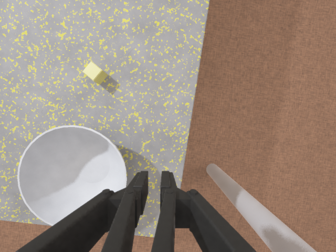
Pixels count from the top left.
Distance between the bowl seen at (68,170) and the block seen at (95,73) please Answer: About 216 millimetres.
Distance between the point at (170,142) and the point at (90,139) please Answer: About 170 millimetres.
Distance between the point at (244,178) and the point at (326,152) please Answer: About 664 millimetres.
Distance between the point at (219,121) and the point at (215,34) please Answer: About 619 millimetres.
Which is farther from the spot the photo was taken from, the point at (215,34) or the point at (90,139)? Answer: The point at (215,34).
